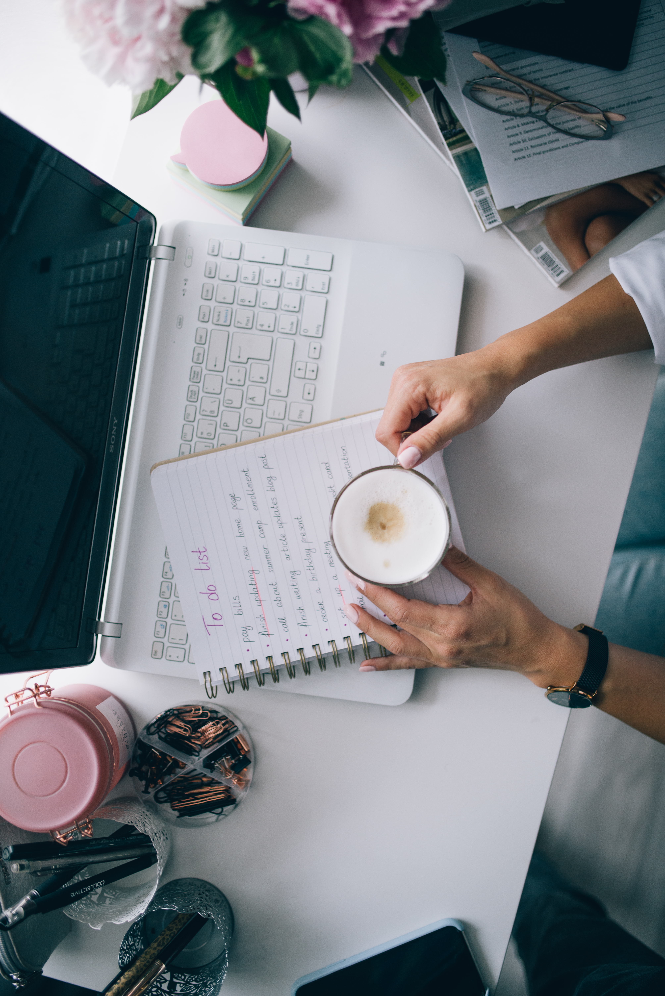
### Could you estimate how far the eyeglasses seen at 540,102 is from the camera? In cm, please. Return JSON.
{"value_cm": 51.6}

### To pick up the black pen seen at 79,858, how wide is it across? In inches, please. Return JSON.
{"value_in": 0.4}

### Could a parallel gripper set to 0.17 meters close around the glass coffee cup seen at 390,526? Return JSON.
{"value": true}

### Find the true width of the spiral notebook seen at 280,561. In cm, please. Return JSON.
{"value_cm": 20.5}

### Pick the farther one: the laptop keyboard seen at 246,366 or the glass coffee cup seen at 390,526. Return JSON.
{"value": "laptop keyboard"}

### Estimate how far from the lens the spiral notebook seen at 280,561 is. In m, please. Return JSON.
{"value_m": 0.510}

